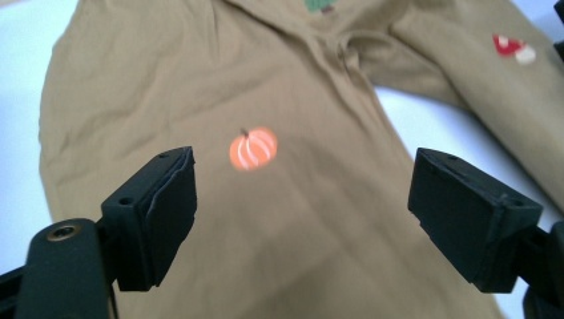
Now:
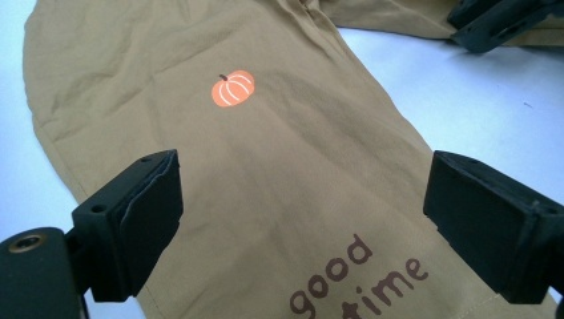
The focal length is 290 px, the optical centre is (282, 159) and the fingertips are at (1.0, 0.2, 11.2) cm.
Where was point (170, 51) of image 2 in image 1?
[193, 96]
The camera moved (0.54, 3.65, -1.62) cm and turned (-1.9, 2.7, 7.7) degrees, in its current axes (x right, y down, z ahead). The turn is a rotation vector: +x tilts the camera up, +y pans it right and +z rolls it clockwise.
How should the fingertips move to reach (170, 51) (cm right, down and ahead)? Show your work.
In image 1: (193, 96)
Lens distortion: small
Without the rotation = (193, 96) rotated by (1.9, -2.7, -7.7) degrees = (169, 99)
Shift in y = 99 - 51 = 48 px
Pixels from centre = 99 - 159 = -60 px
Depth = (focal length * move down - pixels from centre * move ahead) / shift = (290 * 3.65 - (-60) * (-1.62)) / 48 = (1058.5 - 97.2) / 48 = 961.3 / 48 = 20.0 cm
Right of the camera = (x - centre x) * depth / focal length = (170 - 282) * 20.0 / 290 = -7.7 cm
Down from the camera = (y - centre y) * depth / focal length = (51 - 159) * 20.0 / 290 = -7.4 cm
Offset = (right, down, depth) - fingertips = (-7.7, -7.4, 20.0) - (1.0, 0.2, 11.2) = (-8.7, -7.6, 8.8) cm
Between the fingers? no
